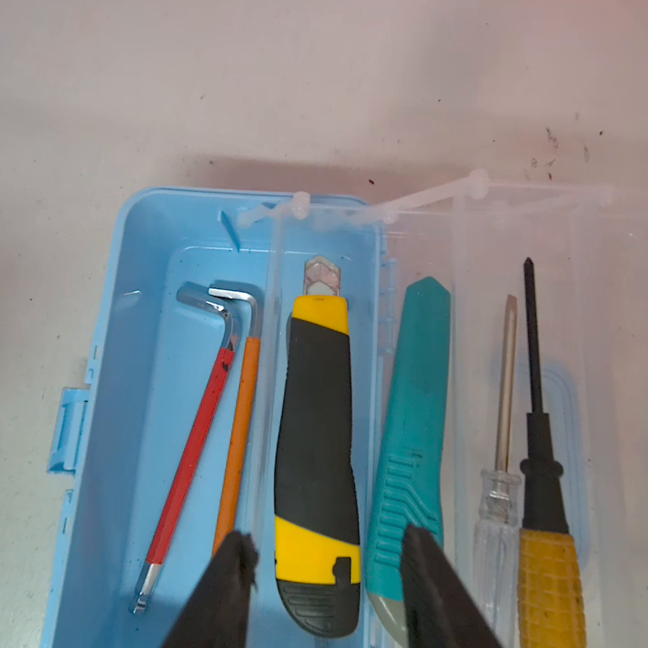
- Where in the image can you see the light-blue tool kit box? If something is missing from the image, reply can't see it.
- (x=149, y=380)
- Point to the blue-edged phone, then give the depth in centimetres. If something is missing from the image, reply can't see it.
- can't see it
